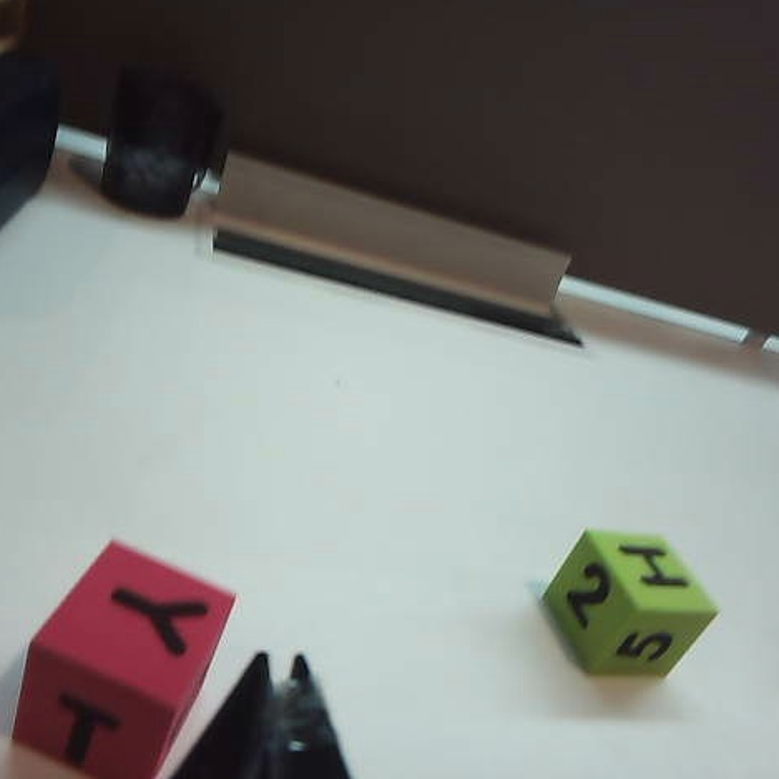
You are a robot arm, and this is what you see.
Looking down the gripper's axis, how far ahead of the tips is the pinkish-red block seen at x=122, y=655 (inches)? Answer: 3.9 in.
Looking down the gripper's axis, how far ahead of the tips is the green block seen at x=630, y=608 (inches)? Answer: 7.6 in.
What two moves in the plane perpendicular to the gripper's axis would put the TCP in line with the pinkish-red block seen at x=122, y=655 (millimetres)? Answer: Left 63 mm and down 109 mm.
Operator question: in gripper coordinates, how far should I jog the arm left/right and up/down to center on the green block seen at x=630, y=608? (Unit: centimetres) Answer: Right 13.7 cm and down 18.3 cm.
